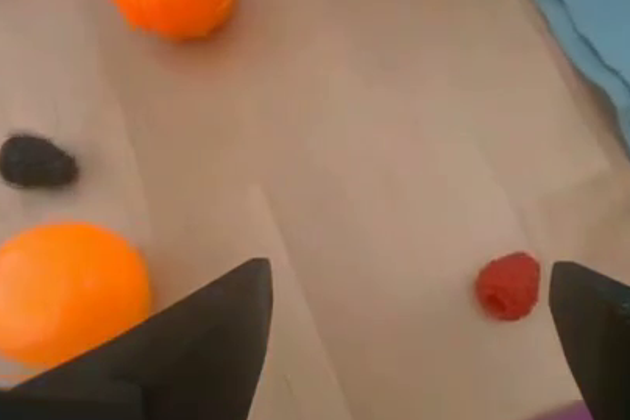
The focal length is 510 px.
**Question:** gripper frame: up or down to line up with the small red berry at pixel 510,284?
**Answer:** down

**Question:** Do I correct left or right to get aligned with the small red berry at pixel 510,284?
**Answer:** right

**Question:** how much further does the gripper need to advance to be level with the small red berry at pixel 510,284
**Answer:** 6.9 cm

